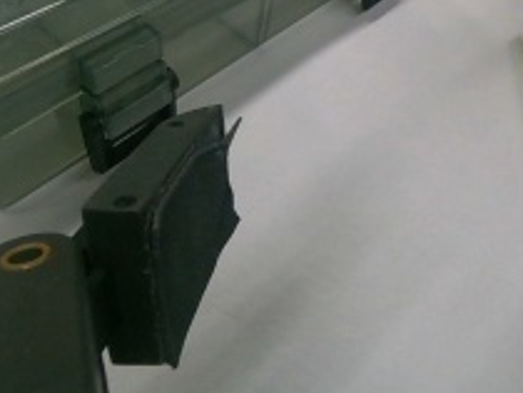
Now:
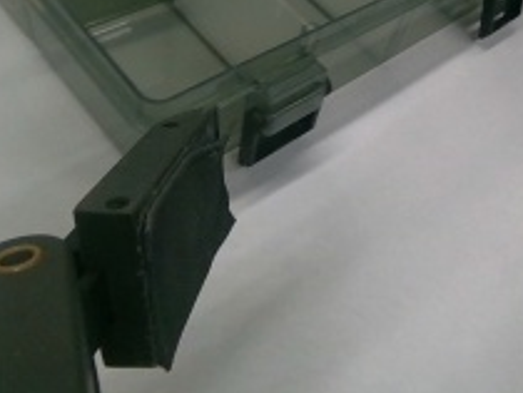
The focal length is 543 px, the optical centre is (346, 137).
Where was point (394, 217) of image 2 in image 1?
[271, 207]
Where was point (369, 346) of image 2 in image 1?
[242, 346]
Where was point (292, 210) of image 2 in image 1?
hidden
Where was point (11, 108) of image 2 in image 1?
out of view
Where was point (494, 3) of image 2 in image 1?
out of view
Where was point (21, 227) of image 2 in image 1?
out of view
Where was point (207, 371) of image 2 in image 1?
out of view
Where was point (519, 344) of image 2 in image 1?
[405, 322]
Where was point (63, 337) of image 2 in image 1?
on the gripper
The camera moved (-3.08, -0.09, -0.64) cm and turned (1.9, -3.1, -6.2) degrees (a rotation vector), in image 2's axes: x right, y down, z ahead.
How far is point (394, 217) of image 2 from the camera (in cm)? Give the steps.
In image 1: (271, 207)
Lens distortion: small
With the camera's turn undone = (271, 207) rotated by (-1.9, 3.1, 6.2) degrees = (292, 218)
Disparity in x = 292 - 394 = -102 px
Pixels from centre = 292 - 346 = -54 px
Depth = (focal length * move right - pixels from centre * move ahead) / disparity = (543 * (-3.08) - (-54) * (-0.64)) / (-102) = (-1672.44 - 34.56) / (-102) = -1707 / (-102) = 16.7 cm
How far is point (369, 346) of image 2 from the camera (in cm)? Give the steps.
In image 1: (242, 346)
Lens distortion: small
With the camera's turn undone = (242, 346) rotated by (-1.9, 3.1, 6.2) degrees = (248, 354)
Disparity in x = 248 - 369 = -121 px
Pixels from centre = 248 - 346 = -98 px
Depth = (focal length * move right - pixels from centre * move ahead) / disparity = (543 * (-3.08) - (-98) * (-0.64)) / (-121) = (-1672.44 - 62.72) / (-121) = -1735.16 / (-121) = 14.3 cm
